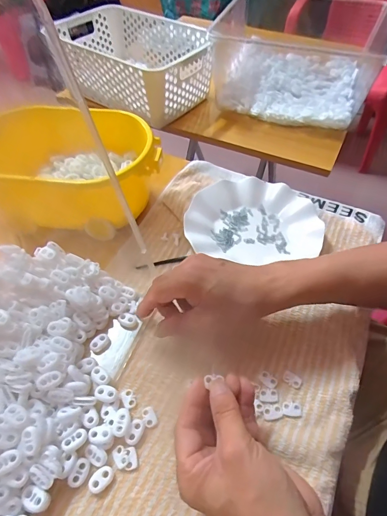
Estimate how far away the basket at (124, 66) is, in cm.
66.1
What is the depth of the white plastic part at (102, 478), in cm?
28.4
